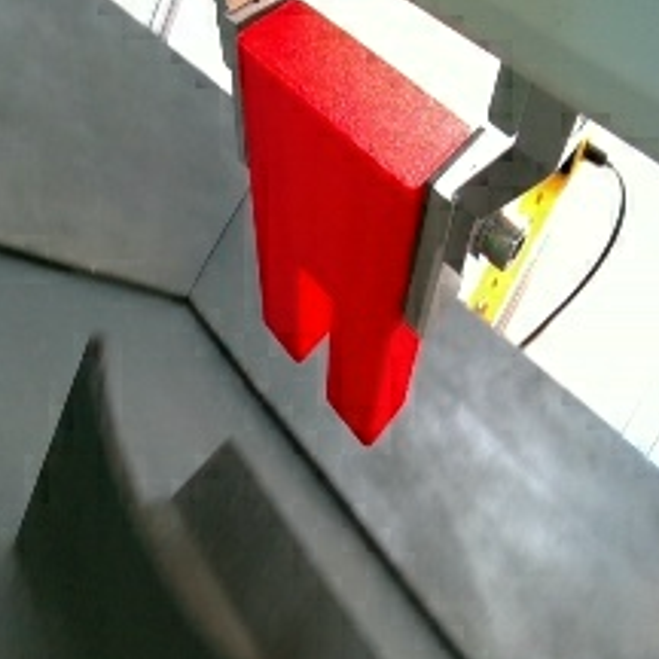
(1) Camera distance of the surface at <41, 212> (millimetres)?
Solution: 357
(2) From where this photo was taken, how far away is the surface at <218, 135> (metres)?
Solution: 0.534
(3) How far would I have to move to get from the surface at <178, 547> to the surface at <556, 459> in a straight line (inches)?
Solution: 11.5
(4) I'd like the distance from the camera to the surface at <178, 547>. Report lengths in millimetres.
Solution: 230
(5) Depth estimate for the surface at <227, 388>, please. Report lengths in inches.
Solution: 15.9
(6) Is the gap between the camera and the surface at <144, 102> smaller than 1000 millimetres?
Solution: Yes.
